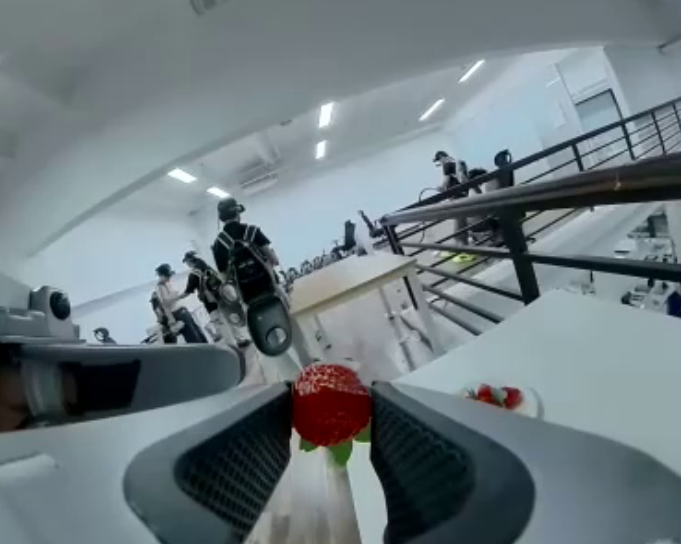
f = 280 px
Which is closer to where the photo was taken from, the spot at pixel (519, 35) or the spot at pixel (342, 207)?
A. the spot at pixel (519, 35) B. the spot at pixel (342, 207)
A
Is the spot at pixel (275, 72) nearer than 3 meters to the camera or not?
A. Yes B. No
A
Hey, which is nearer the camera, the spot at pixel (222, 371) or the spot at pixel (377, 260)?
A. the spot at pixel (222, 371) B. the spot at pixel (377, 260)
A
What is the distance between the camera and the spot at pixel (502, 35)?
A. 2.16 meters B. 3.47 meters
A
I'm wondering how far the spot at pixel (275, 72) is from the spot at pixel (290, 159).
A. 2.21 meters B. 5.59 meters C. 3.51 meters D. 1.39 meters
C
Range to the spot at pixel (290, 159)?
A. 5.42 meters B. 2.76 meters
A
